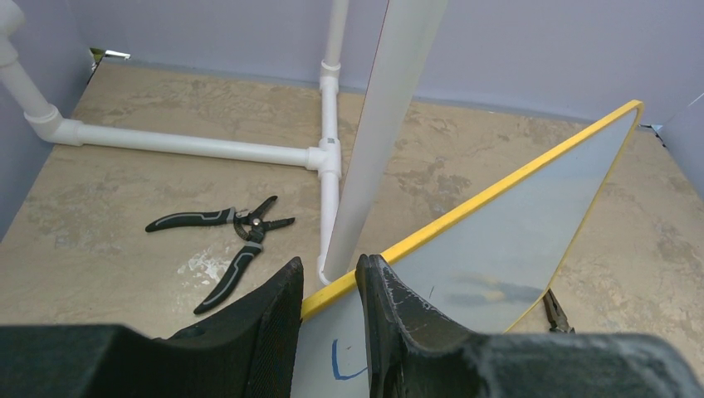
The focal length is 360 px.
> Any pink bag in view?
no
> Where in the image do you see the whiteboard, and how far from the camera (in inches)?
(506, 224), 9.1 inches
